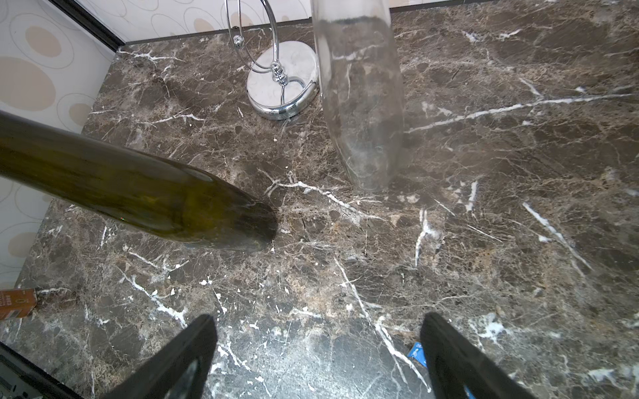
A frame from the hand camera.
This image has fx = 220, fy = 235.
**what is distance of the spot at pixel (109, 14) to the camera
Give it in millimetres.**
573

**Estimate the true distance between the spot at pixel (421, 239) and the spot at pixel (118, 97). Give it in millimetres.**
750

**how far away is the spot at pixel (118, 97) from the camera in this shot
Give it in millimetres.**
562

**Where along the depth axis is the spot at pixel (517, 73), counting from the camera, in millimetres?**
308

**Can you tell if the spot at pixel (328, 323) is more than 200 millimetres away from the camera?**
Yep

